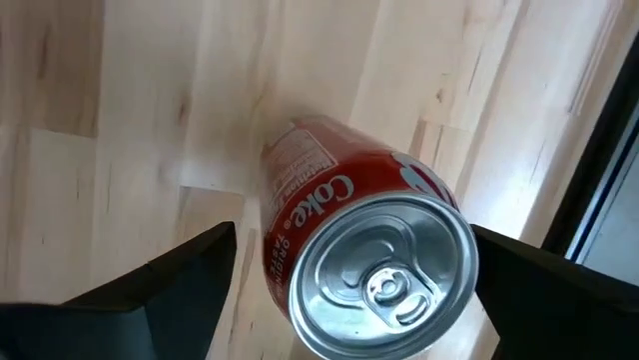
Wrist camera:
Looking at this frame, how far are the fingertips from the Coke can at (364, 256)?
The Coke can at (364, 256) is 2.5 centimetres away.

